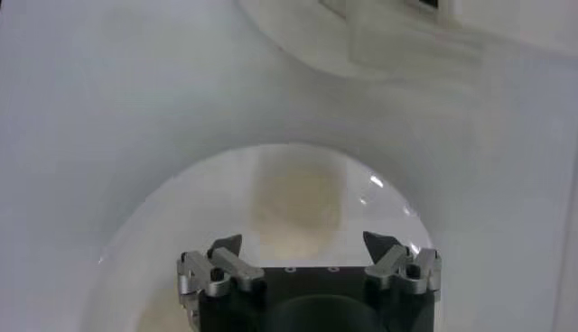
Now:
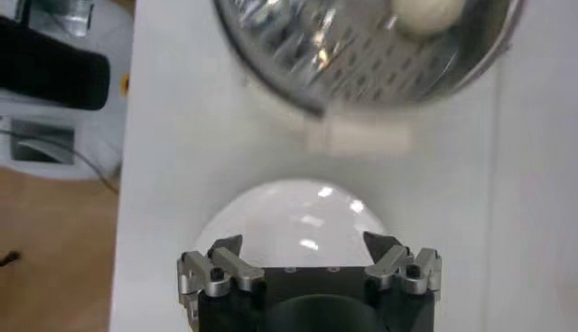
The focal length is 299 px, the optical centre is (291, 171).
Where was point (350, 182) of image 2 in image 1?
[382, 161]
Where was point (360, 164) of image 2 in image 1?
[399, 135]
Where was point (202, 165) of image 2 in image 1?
[142, 104]
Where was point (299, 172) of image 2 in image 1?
[304, 136]
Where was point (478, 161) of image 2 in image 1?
[559, 151]
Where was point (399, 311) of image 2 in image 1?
on the gripper
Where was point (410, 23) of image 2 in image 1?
out of view
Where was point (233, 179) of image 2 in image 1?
[194, 133]
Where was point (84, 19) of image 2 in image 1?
out of view
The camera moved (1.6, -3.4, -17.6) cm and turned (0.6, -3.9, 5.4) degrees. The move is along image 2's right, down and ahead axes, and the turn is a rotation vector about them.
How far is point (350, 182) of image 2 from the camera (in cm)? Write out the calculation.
In image 1: (382, 161)
Lens distortion: small
Corrected for the turn = (382, 161) rotated by (-0.6, 3.9, -5.4) degrees = (403, 154)
Parallax in x = 403 - 350 = 53 px
Pixels from centre = 403 - 291 = 112 px
Depth = (focal length · move right - pixels from centre · move ahead) / parallax = (299 · 1.6 - 112 · (-17.6)) / 53 = (478.4 - (-1971.2)) / 53 = 2449.6 / 53 = 46.2 cm
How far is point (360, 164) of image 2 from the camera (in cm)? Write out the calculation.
In image 1: (399, 135)
Lens distortion: small
Corrected for the turn = (399, 135) rotated by (-0.6, 3.9, -5.4) degrees = (419, 126)
Parallax in x = 419 - 360 = 59 px
Pixels from centre = 419 - 291 = 128 px
Depth = (focal length · move right - pixels from centre · move ahead) / parallax = (299 · 1.6 - 128 · (-17.6)) / 59 = (478.4 - (-2252.8)) / 59 = 2731.2 / 59 = 46.3 cm
